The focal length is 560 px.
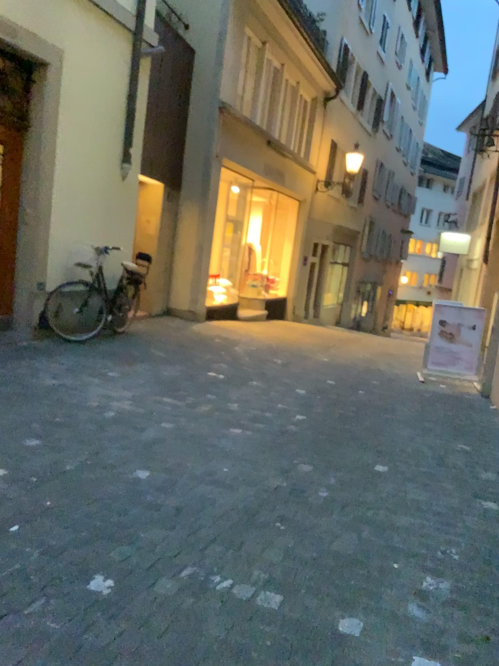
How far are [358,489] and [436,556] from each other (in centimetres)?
73

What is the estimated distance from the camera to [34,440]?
134 inches

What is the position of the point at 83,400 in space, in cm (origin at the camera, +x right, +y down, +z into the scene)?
(-127, 57, 427)

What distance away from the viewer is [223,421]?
4.25 m

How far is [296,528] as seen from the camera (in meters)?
2.69

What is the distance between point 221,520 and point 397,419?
262 centimetres

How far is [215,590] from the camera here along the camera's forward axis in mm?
2139

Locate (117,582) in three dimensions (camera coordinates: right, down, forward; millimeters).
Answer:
(-502, 980, 2131)

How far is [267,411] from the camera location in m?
4.65

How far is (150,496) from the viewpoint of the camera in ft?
9.40

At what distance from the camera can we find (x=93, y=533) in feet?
8.09

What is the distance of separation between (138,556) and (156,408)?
82.3 inches

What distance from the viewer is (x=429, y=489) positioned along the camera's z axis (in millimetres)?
3363

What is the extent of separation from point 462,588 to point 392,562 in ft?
0.97

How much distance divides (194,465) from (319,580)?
1.24 m

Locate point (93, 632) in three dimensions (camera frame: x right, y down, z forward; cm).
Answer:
(-51, 102, 185)

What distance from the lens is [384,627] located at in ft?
6.66
